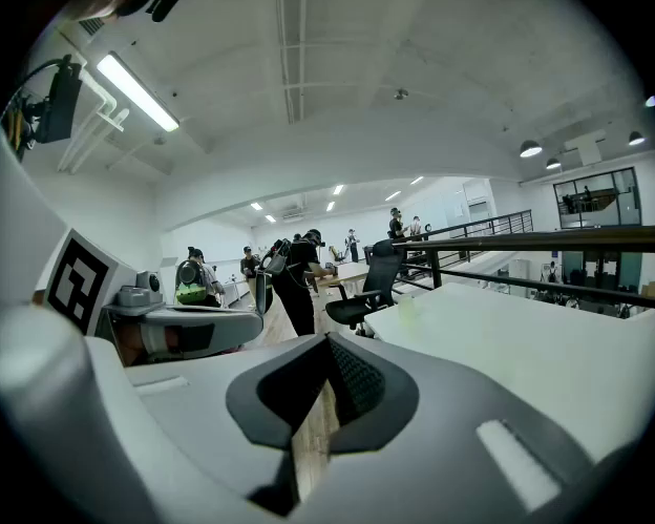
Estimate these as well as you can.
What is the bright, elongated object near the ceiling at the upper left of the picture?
It is a long, tube-style light fixture.
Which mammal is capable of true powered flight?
The bat.
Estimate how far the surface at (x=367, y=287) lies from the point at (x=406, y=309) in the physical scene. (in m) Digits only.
1.09
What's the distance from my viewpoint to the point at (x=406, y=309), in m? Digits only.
0.62
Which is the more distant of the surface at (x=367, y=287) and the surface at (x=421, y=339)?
surface at (x=367, y=287)
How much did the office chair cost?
The price of the chair cannot be determined from the photo.
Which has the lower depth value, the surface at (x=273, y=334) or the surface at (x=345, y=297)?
surface at (x=345, y=297)
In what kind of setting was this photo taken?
It was taken in a large, white-walled indoor workspace with several people in it.
